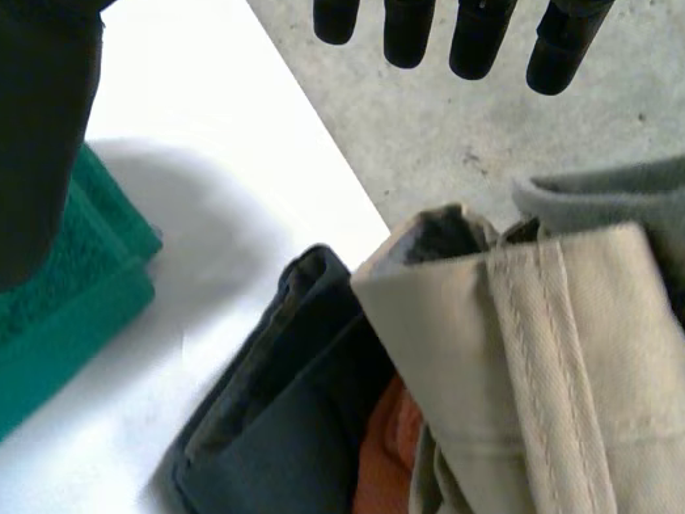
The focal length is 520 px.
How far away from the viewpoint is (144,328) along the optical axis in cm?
17.6

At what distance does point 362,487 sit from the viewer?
145 mm

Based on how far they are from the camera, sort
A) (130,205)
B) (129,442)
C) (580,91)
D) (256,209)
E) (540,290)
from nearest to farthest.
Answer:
(540,290), (129,442), (130,205), (256,209), (580,91)

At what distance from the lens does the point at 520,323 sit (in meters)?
0.097

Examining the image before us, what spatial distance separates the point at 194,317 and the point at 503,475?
137 millimetres

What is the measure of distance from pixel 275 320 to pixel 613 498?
16.1 centimetres

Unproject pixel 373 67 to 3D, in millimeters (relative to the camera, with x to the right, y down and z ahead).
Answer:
(30, -184, 501)

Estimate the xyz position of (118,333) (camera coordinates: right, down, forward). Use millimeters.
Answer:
(-74, 25, 166)

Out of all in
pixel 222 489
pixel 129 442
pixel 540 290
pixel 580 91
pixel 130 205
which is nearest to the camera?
pixel 540 290

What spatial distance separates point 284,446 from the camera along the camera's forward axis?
0.136m

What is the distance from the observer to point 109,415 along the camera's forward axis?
0.488ft

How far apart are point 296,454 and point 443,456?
0.135 feet

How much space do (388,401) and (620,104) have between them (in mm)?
416

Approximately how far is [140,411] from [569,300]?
129 millimetres

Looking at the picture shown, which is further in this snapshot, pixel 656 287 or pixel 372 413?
pixel 372 413

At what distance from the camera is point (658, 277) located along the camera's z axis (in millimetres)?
103

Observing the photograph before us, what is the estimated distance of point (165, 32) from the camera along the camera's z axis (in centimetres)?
30.3

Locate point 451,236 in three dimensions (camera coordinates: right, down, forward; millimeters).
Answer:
(53, -10, 258)

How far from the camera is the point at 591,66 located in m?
0.461

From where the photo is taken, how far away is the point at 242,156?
0.315m

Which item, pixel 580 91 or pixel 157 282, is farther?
pixel 580 91

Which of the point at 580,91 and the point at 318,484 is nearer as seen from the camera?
the point at 318,484

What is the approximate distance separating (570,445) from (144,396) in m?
0.125
